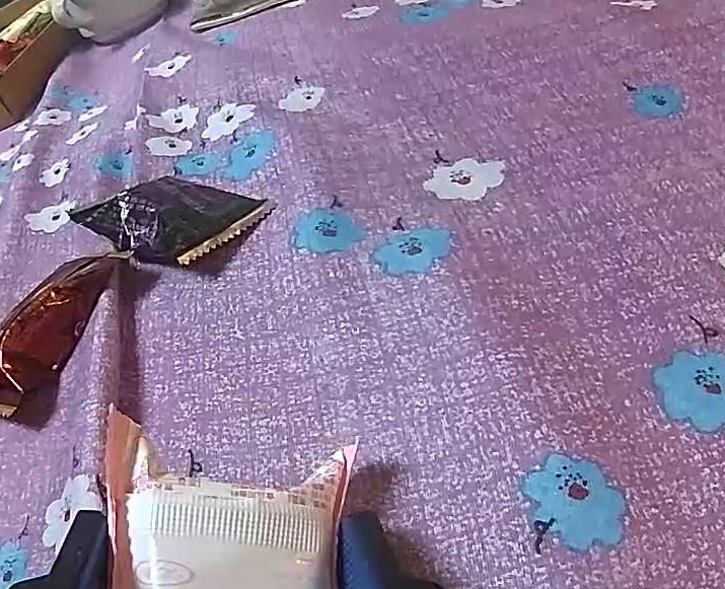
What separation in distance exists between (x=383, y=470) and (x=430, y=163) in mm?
114

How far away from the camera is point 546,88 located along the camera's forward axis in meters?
0.229

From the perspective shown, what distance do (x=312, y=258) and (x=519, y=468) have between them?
0.308ft

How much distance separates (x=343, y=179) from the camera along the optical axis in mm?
217

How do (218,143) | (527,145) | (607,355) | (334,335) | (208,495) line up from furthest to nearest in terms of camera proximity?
(218,143)
(527,145)
(334,335)
(607,355)
(208,495)

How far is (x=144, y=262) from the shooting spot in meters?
0.211

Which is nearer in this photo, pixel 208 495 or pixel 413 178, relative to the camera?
pixel 208 495

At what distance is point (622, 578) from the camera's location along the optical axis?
10.5 centimetres

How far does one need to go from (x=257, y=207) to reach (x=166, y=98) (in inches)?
5.07

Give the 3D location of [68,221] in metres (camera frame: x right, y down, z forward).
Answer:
(-0.128, -0.035, 0.253)

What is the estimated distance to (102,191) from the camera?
0.256m

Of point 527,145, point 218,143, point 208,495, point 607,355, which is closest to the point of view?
point 208,495

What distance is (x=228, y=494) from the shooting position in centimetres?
10.6

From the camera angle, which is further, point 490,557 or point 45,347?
point 45,347

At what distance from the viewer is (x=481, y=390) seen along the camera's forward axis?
0.474 ft

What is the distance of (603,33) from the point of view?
0.826 ft

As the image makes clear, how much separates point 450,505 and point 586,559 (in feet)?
0.105

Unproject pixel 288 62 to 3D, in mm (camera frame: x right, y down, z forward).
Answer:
(-33, -118, 301)

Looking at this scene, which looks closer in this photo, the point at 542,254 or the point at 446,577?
the point at 446,577

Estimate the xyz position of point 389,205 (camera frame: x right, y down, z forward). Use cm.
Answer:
(0.9, -2.9, 20.1)

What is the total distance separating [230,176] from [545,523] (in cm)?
17.4

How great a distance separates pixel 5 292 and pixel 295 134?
136mm

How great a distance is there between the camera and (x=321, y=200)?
0.211m
